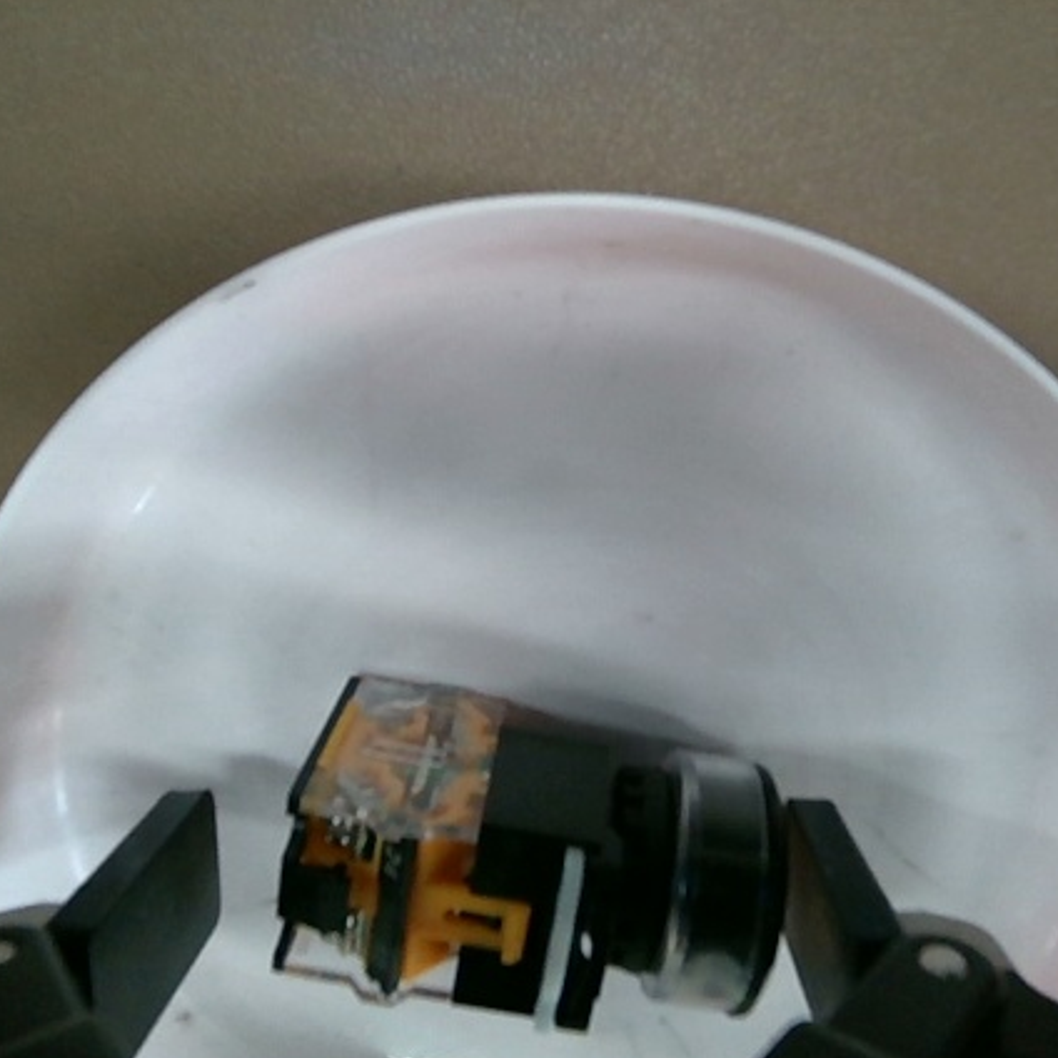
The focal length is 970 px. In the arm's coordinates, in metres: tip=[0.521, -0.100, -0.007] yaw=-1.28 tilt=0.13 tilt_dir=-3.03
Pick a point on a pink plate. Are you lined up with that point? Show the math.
Pink plate: pixel (592, 490)
Spot straight below the gripper: (508, 822)
Error right in the picture ~ 0.015 m
Error up in the picture ~ 0.060 m
Picture right, in the arm's axes = (cos(yaw), sin(yaw)) = (cos(-1.28), sin(-1.28)) = (0.287, -0.958)
Picture up, in the arm's axes = (-sin(yaw), cos(yaw)) = (0.958, 0.287)
Move = error right * picture right + error up * picture up = 0.015 * (0.287, -0.958) + 0.060 * (0.958, 0.287) = (0.062, 0.003) m
New position = tip + move = (0.521, -0.100) + (0.062, 0.003) = (0.583, -0.097) m
Distance to move = sqrt(0.062**2 + 0.003**2) = 0.062 m
Lined up (within 0.02 m)? 0.062 >= 0.02, so no
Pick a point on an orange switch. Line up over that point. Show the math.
Orange switch: pixel (517, 859)
Spot straight below the gripper: (508, 822)
Error right in the picture ~ 0.005 m
Error up in the picture ~ 0.019 m (as if seen from straight overhead; perspective puts the point's pixel below the landing spot)
Picture right, in the arm's axes = (cos(yaw), sin(yaw)) = (cos(-1.28), sin(-1.28)) = (0.287, -0.958)
Picture up, in the arm's axes = (-sin(yaw), cos(yaw)) = (0.958, 0.287)
Move = error right * picture right + error up * picture up = 0.005 * (0.287, -0.958) + 0.019 * (0.958, 0.287) = (0.020, 0.001) m
New position = tip + move = (0.521, -0.100) + (0.020, 0.001) = (0.541, -0.099) m
Distance to move = sqrt(0.020**2 + 0.001**2) = 0.02002 m
Lined up before the move (within 0.02 m)? 0.02002 >= 0.02, so no
